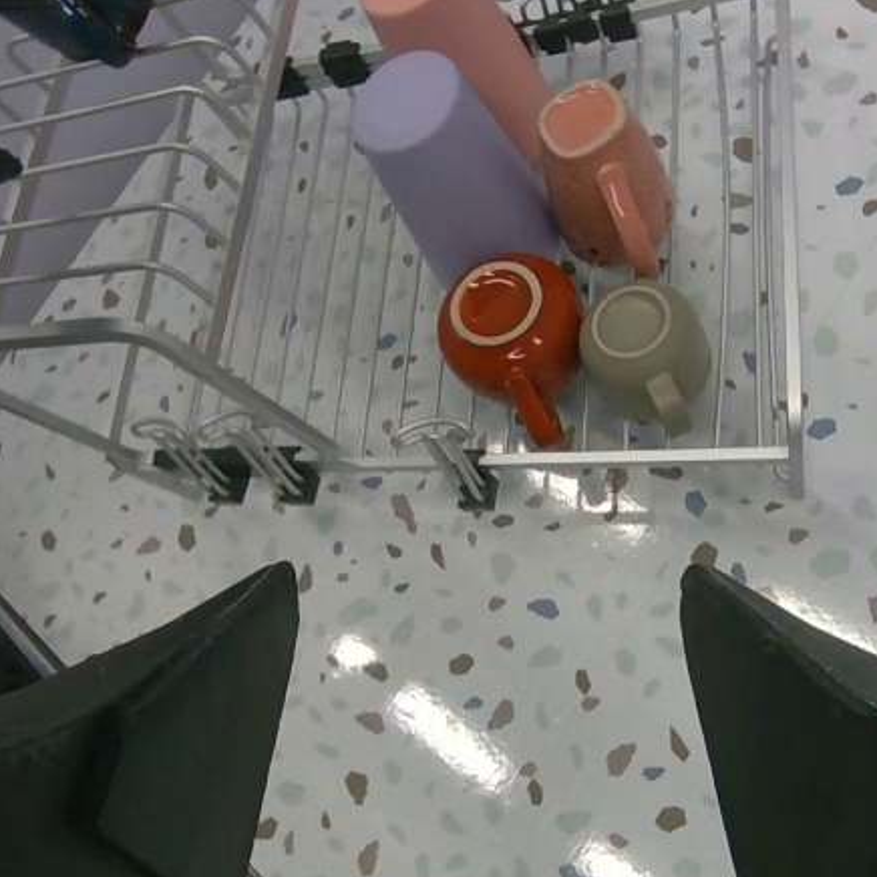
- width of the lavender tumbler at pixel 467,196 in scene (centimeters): 6.9
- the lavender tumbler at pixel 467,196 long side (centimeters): 11.1
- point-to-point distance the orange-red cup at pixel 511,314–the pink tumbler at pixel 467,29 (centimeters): 15.9
